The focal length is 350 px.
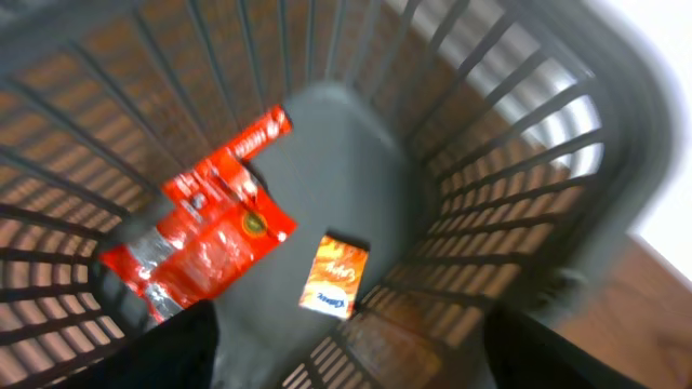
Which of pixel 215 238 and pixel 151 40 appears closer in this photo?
pixel 151 40

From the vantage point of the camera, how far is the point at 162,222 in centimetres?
34.9

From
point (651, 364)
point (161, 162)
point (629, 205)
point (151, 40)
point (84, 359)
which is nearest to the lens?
point (629, 205)

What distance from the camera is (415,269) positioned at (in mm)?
336

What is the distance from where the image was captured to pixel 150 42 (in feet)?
0.726

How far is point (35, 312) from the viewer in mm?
259

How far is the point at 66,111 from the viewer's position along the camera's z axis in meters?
0.215

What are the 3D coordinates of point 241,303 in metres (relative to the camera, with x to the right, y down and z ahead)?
(-0.113, 0.114, 0.368)

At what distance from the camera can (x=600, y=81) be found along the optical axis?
21.8cm

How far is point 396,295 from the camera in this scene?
1.039 ft

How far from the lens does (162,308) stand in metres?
0.334

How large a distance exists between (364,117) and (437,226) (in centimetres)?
16.1

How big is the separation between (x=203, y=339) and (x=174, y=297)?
11.29 inches

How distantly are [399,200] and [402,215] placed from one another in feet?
0.062

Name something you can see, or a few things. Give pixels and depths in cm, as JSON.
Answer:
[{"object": "small orange box", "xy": [336, 275], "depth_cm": 35.9}, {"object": "red packet", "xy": [205, 233], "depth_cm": 35.3}]

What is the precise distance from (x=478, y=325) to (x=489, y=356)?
107 mm

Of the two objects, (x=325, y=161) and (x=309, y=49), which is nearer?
(x=309, y=49)

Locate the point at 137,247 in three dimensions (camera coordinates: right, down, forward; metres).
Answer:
(-0.204, 0.051, 0.336)
